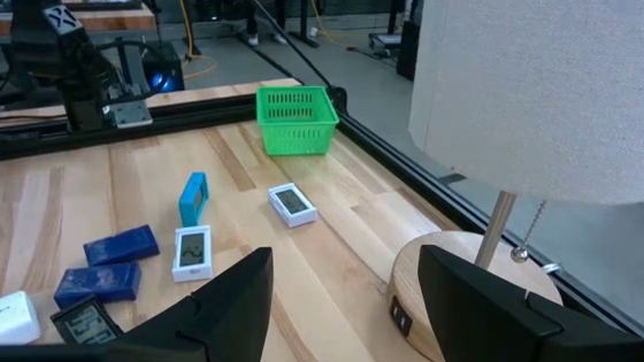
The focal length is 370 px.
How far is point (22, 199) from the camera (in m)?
0.442
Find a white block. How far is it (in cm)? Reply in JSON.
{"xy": [198, 270], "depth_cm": 34.6}
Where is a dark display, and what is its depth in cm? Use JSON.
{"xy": [192, 240], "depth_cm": 37.6}
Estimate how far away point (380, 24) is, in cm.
514.8
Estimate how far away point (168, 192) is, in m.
0.466
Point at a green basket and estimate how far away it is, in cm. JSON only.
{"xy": [288, 126], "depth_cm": 52.2}
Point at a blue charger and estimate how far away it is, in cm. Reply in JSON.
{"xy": [196, 194], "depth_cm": 41.4}
